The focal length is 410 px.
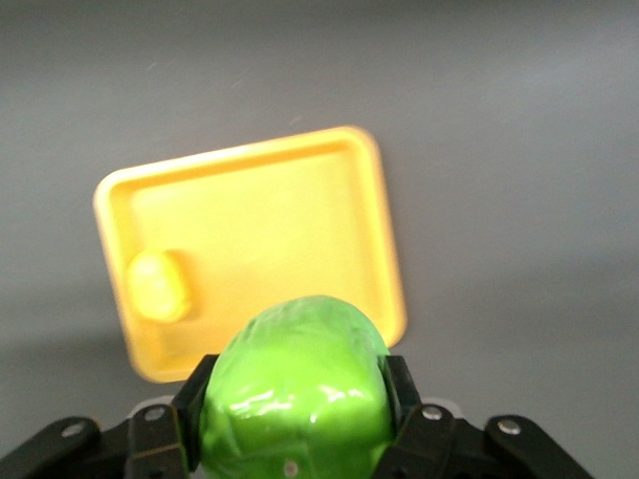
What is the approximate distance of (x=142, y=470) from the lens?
85 mm

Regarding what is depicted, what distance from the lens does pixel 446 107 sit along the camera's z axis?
0.466 metres

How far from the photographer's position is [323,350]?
132mm

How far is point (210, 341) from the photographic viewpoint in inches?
20.28

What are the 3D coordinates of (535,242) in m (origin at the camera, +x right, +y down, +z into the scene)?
(0.259, 0.004, 0.482)

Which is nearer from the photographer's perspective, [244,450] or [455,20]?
[244,450]

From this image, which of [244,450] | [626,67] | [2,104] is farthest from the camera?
[2,104]

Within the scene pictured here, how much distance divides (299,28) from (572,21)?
0.308m

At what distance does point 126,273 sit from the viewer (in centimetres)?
47.9

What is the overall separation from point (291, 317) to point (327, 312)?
0.014 m

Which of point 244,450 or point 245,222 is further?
point 245,222

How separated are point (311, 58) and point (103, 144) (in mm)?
272

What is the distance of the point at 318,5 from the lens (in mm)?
459

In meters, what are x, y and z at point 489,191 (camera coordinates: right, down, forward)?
(0.201, -0.057, 0.476)

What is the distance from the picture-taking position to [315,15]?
46.0cm

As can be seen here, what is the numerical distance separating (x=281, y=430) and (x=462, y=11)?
491 mm

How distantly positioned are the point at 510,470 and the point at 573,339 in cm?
48.6

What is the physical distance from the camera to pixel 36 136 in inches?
19.44

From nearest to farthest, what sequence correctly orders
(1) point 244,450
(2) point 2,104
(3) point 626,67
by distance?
(1) point 244,450 → (3) point 626,67 → (2) point 2,104

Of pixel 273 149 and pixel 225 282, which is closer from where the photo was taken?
pixel 273 149

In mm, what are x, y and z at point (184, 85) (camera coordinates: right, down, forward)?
(-159, -182, 477)

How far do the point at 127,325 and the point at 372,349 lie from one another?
0.431 m

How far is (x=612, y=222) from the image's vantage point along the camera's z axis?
0.474 meters
